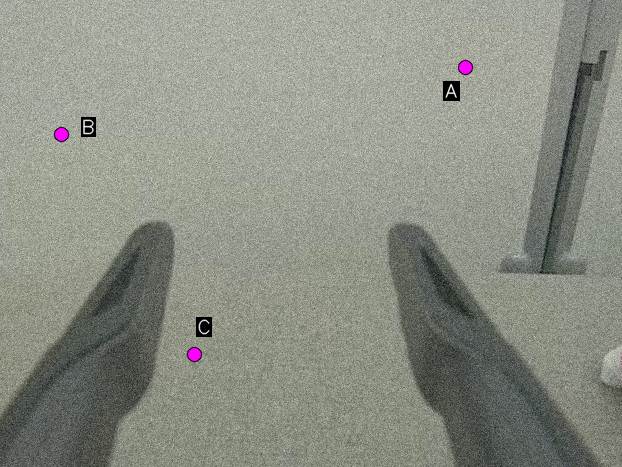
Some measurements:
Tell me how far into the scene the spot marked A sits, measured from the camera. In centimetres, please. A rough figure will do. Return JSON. {"result_cm": 66}
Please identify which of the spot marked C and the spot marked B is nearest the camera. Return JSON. {"result": "spot marked C"}
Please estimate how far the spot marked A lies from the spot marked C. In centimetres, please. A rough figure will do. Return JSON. {"result_cm": 48}
